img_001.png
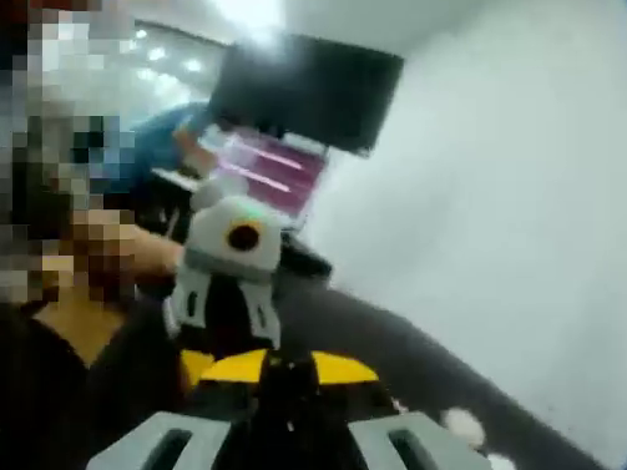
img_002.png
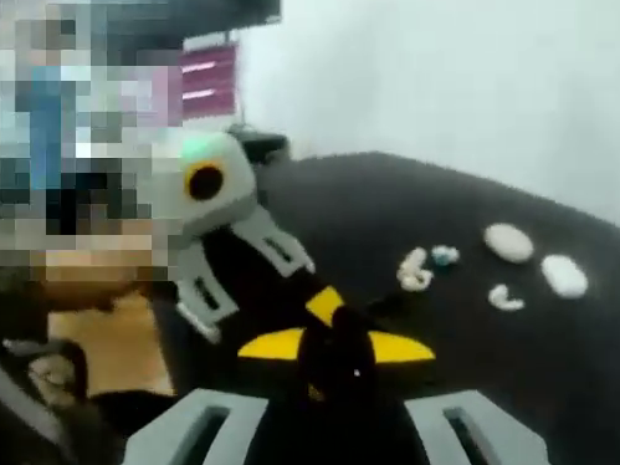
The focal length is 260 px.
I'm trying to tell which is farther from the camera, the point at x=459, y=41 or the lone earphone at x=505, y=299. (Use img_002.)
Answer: It's the point at x=459, y=41.
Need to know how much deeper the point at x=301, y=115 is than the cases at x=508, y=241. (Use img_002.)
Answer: Close to 94.0 cm.
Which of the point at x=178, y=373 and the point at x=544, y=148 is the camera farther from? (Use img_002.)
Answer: the point at x=544, y=148
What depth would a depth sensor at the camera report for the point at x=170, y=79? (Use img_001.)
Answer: Its depth is about 209.3 cm.
